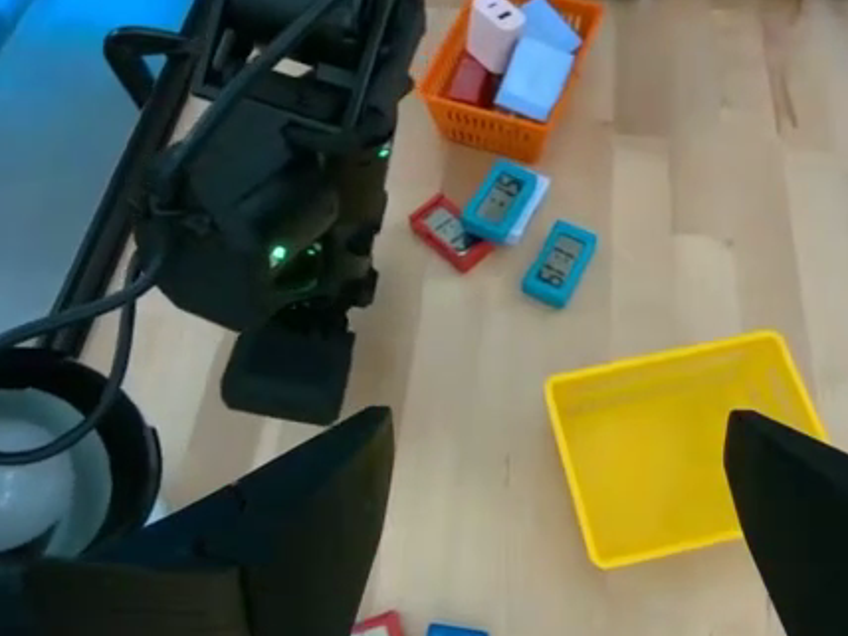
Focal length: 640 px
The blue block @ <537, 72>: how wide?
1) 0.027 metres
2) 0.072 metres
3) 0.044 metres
3)
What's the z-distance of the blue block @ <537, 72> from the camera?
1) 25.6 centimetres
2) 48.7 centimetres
2)
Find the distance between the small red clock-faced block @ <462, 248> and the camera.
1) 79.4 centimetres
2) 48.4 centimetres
2)
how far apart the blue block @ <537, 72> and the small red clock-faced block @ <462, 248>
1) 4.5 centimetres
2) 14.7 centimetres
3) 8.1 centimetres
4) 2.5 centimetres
2)
